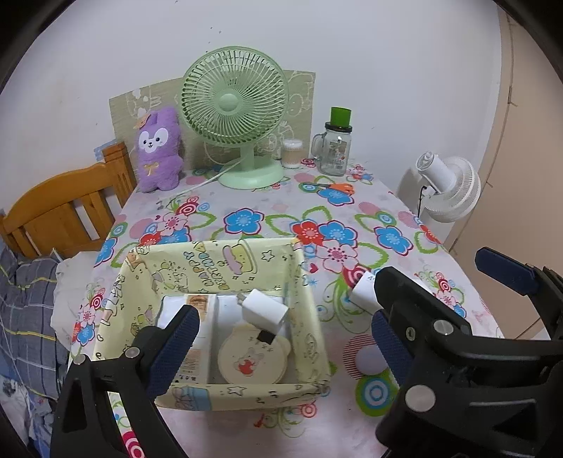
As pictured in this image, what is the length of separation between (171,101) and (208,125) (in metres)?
0.233

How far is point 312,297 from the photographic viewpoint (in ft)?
0.571

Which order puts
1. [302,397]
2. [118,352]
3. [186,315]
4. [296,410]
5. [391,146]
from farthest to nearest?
[391,146] → [296,410] → [118,352] → [302,397] → [186,315]

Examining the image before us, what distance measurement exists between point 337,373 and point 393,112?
78.6cm

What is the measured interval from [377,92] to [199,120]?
22.06 inches

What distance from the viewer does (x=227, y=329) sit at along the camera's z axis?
0.776 ft

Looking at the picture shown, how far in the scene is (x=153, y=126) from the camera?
0.417m

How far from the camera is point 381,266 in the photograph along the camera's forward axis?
0.327m

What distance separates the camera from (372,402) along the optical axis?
0.590 ft

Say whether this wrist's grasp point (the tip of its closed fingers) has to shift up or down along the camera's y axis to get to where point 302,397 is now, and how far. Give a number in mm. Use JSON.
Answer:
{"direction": "down", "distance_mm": 67}

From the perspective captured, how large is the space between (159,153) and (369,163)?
68.6 cm

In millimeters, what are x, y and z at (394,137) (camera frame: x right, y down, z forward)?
(412, -401, 652)

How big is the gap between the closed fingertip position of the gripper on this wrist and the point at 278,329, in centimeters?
10.7

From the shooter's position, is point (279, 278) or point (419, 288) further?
point (279, 278)

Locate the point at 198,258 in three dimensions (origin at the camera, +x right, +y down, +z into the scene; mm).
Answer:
(-91, 13, 220)

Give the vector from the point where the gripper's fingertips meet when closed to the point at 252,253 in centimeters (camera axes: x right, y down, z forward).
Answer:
(-3.2, -2.7, 9.4)

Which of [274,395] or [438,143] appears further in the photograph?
[438,143]

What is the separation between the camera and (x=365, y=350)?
0.725ft

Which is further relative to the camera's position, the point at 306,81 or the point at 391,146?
the point at 391,146

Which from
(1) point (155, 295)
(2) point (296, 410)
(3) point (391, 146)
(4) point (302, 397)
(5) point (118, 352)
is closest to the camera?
(4) point (302, 397)

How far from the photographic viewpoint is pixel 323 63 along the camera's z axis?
0.442 m

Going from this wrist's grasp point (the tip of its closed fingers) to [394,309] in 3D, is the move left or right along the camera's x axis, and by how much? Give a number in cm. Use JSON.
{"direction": "right", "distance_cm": 4.2}

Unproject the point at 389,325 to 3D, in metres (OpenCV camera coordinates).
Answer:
(0.041, 0.031, 0.072)

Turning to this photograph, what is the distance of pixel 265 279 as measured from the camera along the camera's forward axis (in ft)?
0.821

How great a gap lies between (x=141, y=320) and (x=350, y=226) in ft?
1.220

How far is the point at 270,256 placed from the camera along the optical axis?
0.230 meters

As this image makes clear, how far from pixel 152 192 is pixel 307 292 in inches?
20.15
